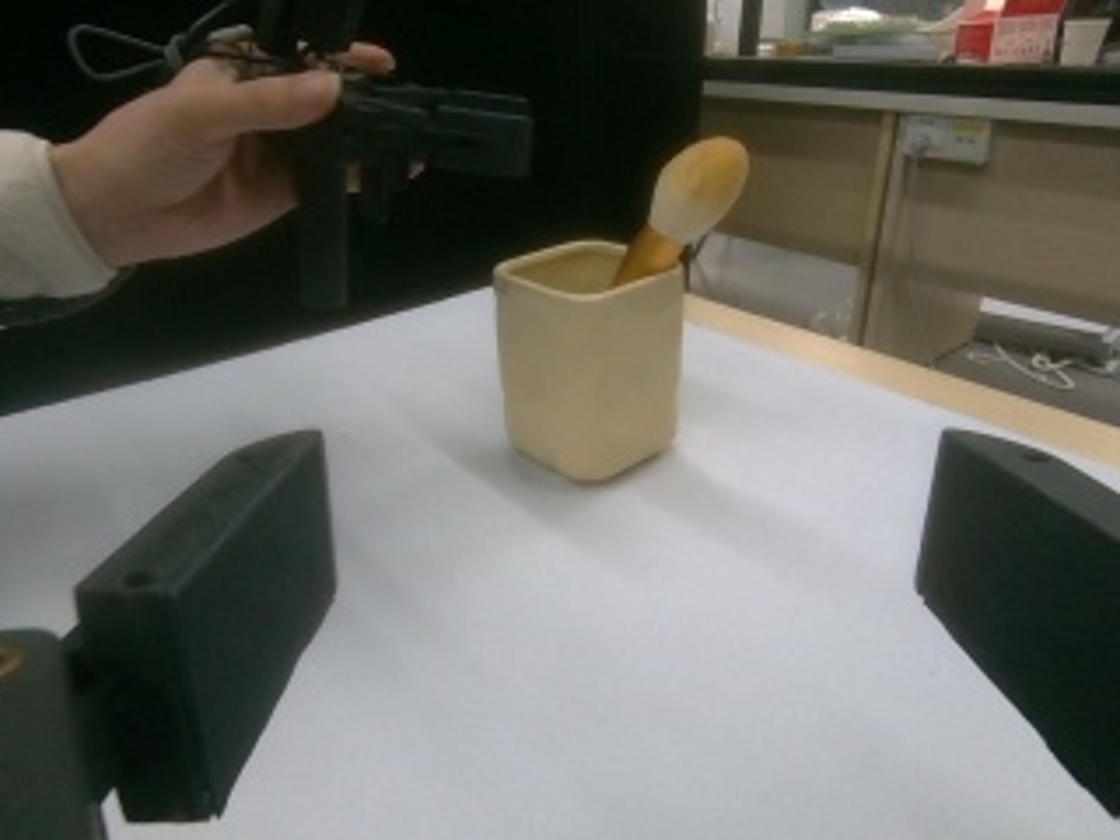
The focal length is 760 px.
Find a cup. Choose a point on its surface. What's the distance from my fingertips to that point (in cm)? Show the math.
Where the fingertips would meet: at (615, 464), depth: about 11.2 cm
Cup: at (586, 334), depth: about 36.8 cm
Ahead = object depth - fingertip depth = 36.8 - 11.2 = 25.6 cm
Right of the fingertips: about 0.6 cm
Down from the fingertips: about -4.8 cm
Straight-line distance = sqrt(ahead^2 + right^2 + down^2) = sqrt(25.6^2 + 0.6^2 + (-4.8)^2) = 26.1 cm
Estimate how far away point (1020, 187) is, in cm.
146.6
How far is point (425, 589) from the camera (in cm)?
34.7
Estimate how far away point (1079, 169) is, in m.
1.379
